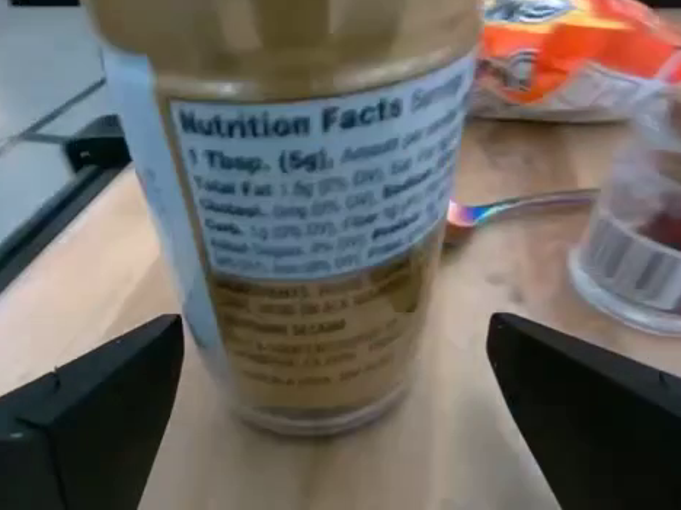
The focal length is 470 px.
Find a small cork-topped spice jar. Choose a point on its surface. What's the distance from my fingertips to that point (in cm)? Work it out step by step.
Where the fingertips would meet: pixel (334, 329), depth: about 10.9 cm
Small cork-topped spice jar: pixel (659, 256), depth: about 11.2 cm
Forward = object depth - fingertip depth = 11.2 - 10.9 = 0.3 cm
Right of the fingertips: about 7.9 cm
Down from the fingertips: about -1.7 cm
Distance = sqrt(forward^2 + right^2 + down^2) = sqrt(0.3^2 + 7.9^2 + (-1.7)^2) = 8.1 cm
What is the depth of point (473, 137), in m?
0.202
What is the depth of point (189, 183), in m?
0.063
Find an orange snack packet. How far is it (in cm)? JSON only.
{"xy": [582, 53], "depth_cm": 15.4}
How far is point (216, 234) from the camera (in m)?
0.067
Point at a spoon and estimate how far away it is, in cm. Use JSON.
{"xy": [469, 217], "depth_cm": 15.3}
